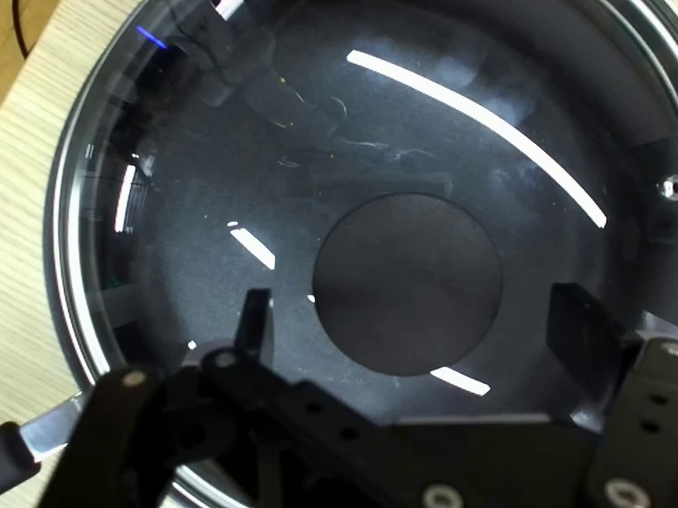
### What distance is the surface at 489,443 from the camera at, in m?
Roughly 0.094 meters.

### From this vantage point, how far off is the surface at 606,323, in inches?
Roughly 5.3 inches.

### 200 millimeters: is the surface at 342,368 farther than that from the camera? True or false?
True.

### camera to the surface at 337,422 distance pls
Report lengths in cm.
Roughly 8.9 centimeters.

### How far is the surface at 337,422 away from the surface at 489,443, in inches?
Roughly 1.1 inches.

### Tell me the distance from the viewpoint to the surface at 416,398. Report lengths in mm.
Roughly 249 millimeters.

